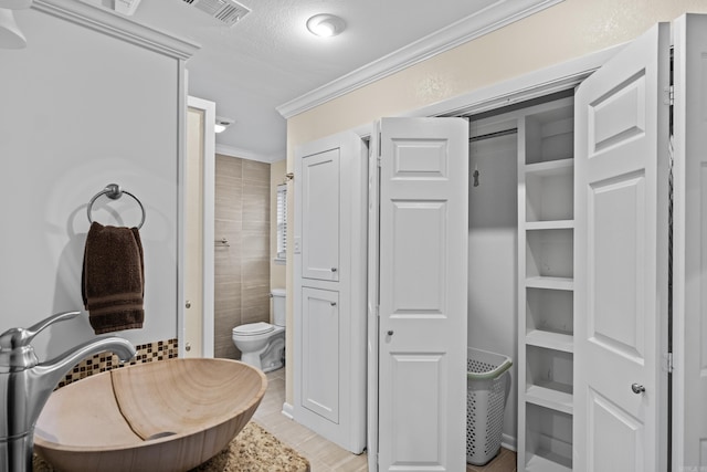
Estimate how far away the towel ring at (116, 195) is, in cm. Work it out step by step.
Endpoints: (86, 208), (145, 209)
True span: about 17.7 cm
Span in pixels = sqrt((145 - 86)^2 + (209 - 208)^2) = 59 px
Focal length: about 360 px
Distance = focal length * true span / span in pixels = 360 * 17.7 / 59 = 108.0 cm
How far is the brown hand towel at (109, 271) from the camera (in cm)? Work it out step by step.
Endpoints: (111, 225), (111, 332)
True span: about 30.2 cm
Span in pixels = 332 - 225 = 107 px
Distance = focal length * true span / span in pixels = 360 * 30.2 / 107 = 101.6 cm
